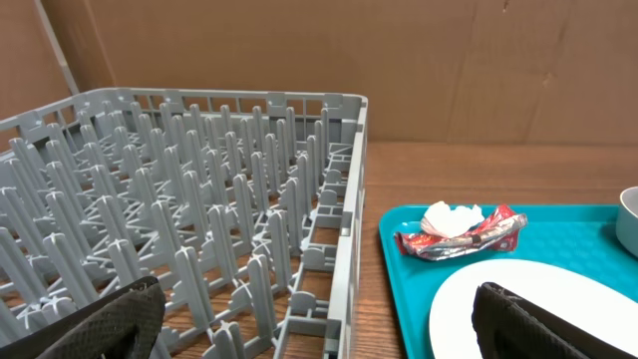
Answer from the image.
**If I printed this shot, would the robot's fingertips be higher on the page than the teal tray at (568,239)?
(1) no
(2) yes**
1

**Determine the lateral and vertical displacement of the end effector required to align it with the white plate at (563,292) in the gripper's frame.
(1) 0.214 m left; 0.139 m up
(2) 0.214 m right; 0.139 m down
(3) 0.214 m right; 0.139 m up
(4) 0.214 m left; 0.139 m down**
2

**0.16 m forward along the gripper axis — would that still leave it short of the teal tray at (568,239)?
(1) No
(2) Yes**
2

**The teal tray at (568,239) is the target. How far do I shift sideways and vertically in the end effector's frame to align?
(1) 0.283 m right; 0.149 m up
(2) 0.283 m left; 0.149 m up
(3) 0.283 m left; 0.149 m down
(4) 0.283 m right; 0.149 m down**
4

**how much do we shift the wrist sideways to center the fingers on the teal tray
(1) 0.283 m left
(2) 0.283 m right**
2

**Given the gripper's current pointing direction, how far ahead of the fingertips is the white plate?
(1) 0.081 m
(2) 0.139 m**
2

